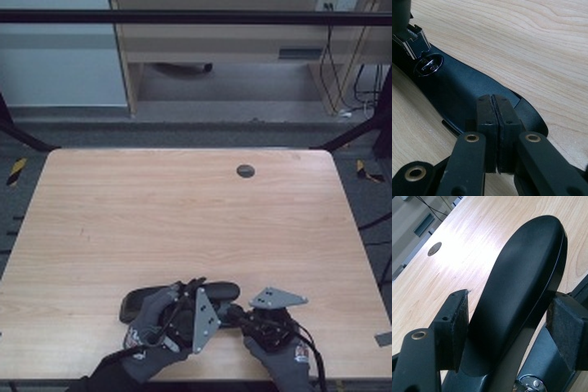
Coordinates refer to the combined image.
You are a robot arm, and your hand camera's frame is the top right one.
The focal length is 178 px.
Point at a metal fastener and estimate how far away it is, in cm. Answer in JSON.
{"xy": [429, 66], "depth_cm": 15.2}
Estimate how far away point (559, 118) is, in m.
0.122
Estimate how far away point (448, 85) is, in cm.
13.8
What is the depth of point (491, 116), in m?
0.075
